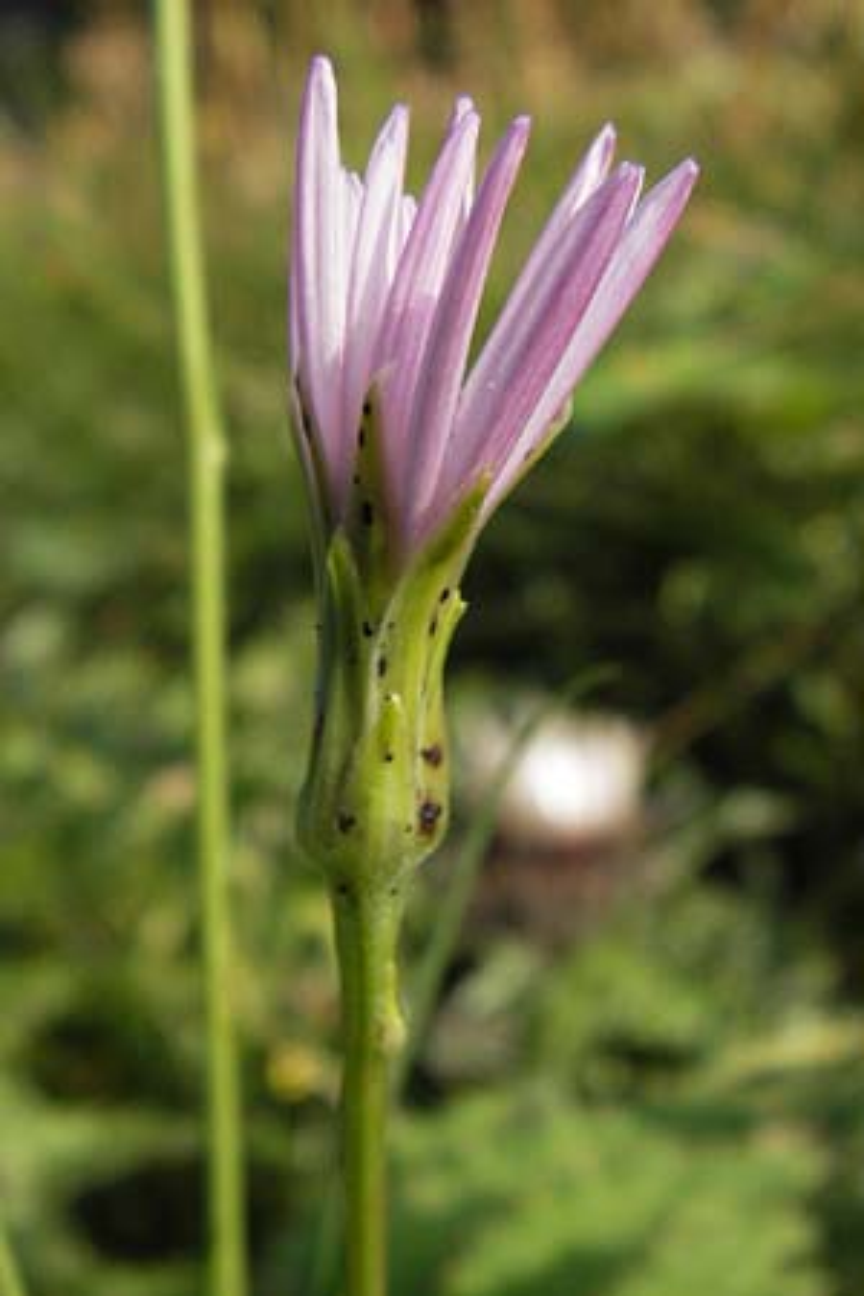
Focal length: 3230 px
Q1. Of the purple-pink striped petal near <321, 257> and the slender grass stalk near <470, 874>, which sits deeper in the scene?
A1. I think the slender grass stalk.

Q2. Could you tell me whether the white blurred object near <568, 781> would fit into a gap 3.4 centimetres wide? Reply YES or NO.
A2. YES

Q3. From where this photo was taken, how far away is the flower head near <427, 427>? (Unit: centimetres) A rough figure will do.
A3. Around 15 centimetres.

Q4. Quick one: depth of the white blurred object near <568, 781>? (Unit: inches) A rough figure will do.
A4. The depth is 16 inches.

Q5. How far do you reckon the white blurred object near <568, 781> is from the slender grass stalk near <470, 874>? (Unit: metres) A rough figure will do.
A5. That's roughly 0.20 metres.

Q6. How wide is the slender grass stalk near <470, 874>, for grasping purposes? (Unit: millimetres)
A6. About 2 millimetres across.

